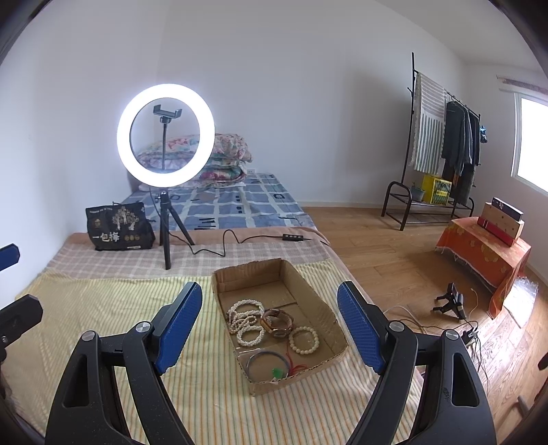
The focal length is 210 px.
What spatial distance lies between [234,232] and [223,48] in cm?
158.7

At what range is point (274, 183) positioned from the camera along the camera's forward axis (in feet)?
4.675

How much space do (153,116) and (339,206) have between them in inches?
74.30

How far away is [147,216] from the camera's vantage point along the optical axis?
0.814 metres

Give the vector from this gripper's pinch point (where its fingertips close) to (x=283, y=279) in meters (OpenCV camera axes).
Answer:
(0.029, 0.081, 0.343)

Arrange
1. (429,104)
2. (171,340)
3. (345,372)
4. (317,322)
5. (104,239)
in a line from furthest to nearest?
(429,104) → (104,239) → (317,322) → (345,372) → (171,340)

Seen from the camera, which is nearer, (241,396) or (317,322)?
(241,396)

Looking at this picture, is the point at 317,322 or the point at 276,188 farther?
the point at 276,188

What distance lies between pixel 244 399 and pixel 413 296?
3.315 ft

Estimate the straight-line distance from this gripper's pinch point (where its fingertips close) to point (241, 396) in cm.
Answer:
24.6

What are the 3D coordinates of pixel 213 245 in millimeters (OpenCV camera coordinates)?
(-172, 55, 625)

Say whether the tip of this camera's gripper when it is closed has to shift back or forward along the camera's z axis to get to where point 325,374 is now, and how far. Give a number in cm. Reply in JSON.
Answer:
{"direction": "forward", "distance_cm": 14.5}

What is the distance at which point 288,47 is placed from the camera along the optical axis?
4.214ft

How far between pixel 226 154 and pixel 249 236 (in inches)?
26.13

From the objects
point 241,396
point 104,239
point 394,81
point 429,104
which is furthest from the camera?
point 394,81

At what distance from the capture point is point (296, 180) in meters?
1.830

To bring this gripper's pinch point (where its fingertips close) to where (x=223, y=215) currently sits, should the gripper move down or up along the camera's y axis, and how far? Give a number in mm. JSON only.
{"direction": "up", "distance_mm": 88}

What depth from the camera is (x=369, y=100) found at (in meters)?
1.562

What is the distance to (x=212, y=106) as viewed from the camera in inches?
56.89

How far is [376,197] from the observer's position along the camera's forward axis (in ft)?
6.651

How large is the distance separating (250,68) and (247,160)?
0.884m

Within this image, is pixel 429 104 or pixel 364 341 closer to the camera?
pixel 364 341

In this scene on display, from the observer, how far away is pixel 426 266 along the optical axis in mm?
1103

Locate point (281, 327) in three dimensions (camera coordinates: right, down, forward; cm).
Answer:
(2.0, 17.4, 33.7)

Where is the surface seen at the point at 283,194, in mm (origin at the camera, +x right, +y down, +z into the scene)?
(77, -192, 1219)

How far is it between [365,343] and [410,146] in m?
1.996

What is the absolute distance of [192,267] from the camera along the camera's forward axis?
1.705 ft
